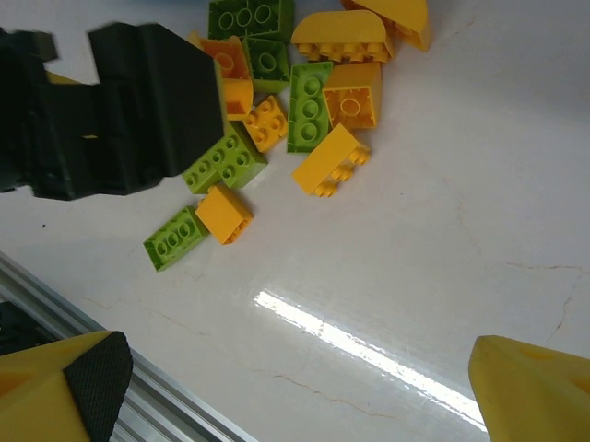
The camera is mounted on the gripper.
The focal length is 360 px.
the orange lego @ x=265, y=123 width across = 3.1 centimeters
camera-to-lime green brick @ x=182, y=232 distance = 31.6 centimeters
